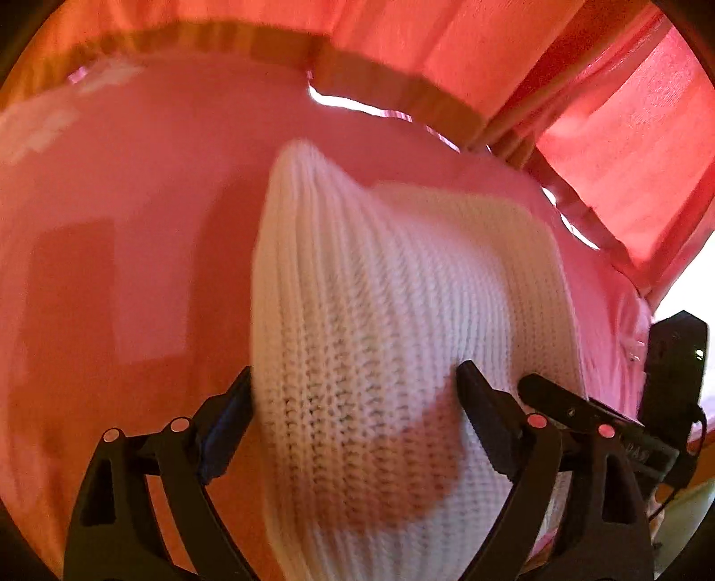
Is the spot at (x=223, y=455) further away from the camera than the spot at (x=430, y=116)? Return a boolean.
False
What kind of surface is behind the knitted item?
A flat pinkish-red surface
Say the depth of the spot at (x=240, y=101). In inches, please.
Approximately 9.0in
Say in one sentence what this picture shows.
A pale knitted item hangs bunched up between the black fingers of a gripper, in front of a pinkish-red surface with reddish-orange fabric behind it.
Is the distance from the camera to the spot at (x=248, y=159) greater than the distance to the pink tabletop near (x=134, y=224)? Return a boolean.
True
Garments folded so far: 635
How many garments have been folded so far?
635 garments
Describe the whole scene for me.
A whitish ribbed knit item is at the gripper, with a black finger on each side of it. Behind it is a smooth pinkish-red surface with soft shadows, and reddish-orange fabric hangs in folds along the top. Bright light shows through gaps by the fabric and at the right edge.
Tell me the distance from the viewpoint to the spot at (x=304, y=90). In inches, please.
Approximately 11.3in
